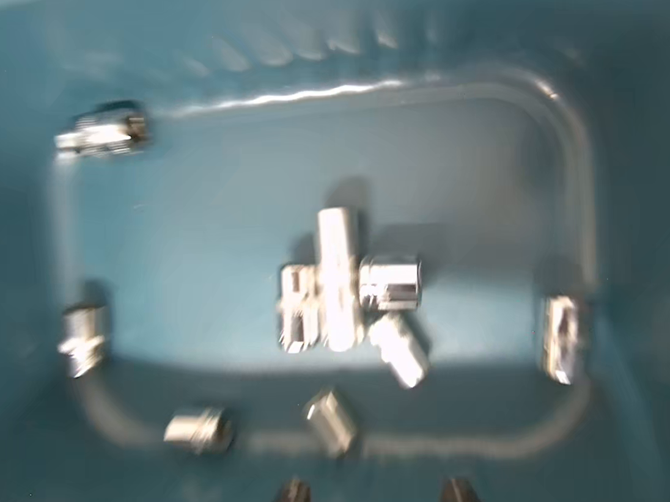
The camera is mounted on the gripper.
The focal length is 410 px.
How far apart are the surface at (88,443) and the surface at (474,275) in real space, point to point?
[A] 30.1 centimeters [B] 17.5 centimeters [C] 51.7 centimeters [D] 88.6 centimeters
B
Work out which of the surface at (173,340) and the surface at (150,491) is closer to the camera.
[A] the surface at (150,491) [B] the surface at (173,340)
A
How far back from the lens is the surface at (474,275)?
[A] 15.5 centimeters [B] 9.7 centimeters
A
